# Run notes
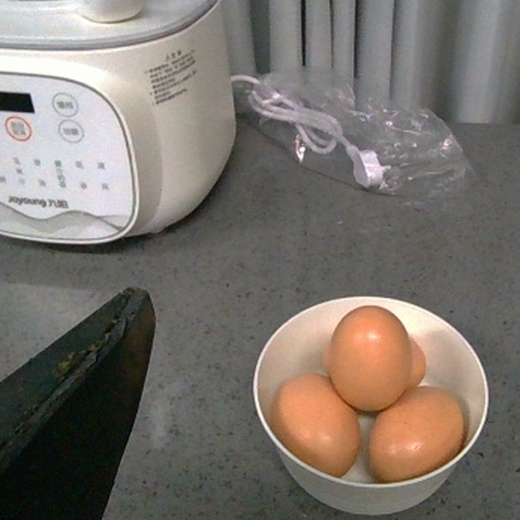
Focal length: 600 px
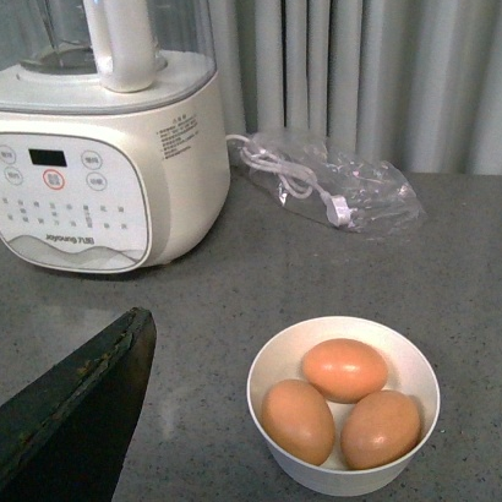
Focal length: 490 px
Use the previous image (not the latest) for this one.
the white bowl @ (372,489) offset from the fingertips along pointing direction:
80 millimeters.
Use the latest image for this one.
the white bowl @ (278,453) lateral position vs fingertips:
Left by 23 millimeters.
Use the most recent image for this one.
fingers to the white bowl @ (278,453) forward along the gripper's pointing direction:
93 millimeters.
